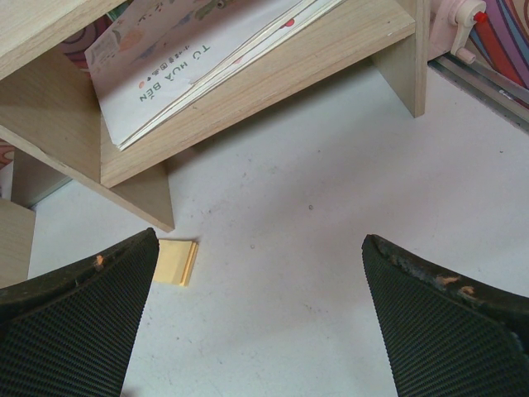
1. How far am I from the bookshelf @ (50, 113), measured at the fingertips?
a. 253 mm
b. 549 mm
a.
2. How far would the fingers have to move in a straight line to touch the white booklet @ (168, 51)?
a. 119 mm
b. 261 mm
b.
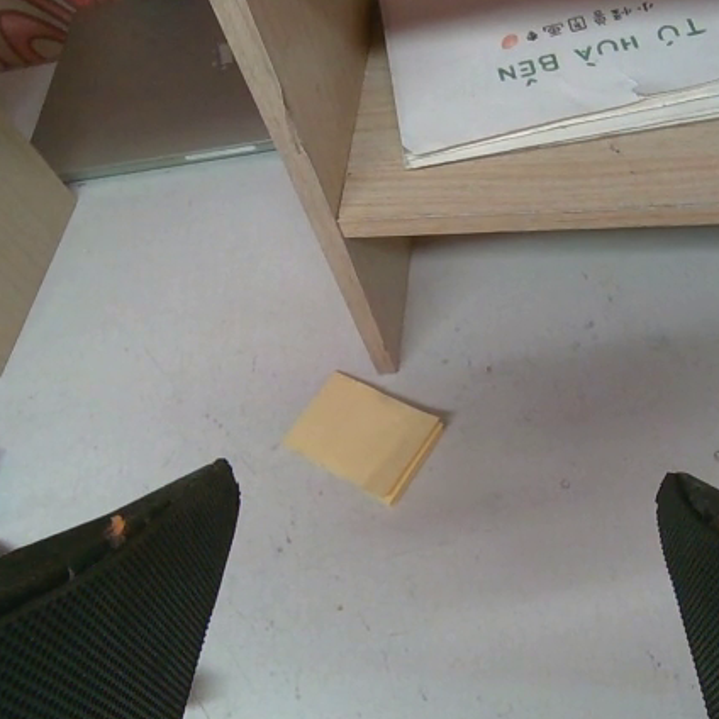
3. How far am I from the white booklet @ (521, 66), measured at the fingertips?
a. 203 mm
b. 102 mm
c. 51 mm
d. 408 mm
a.
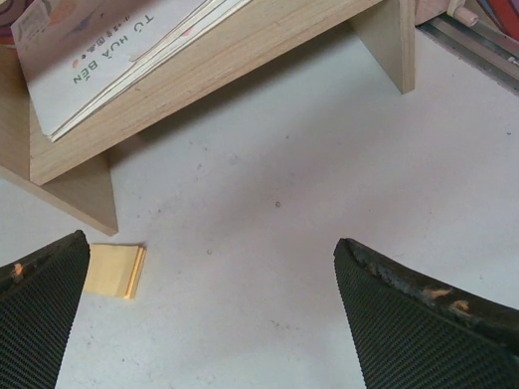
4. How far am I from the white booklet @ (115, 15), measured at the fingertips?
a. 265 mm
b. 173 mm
a.
